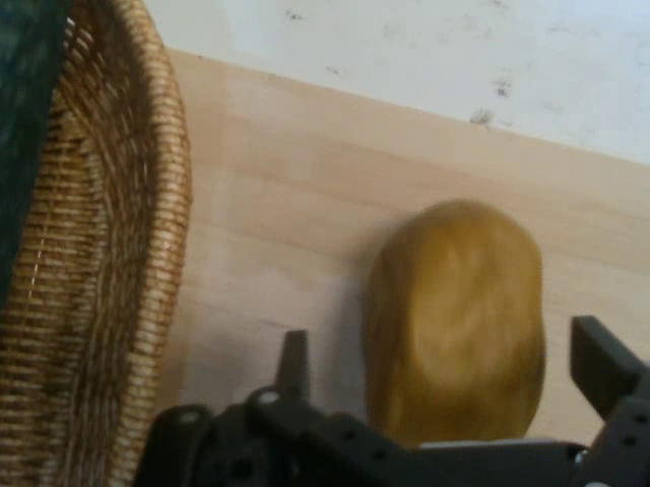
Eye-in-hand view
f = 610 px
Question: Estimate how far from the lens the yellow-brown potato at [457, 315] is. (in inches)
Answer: 7.1 in

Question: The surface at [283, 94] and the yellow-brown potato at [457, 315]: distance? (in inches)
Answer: 4.9 in

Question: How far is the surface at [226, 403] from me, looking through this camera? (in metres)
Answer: 0.235 m

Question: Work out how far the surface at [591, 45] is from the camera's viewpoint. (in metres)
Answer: 0.260 m

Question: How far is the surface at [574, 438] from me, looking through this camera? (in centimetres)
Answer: 23.6 cm

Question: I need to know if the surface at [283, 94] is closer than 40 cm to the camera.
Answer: yes

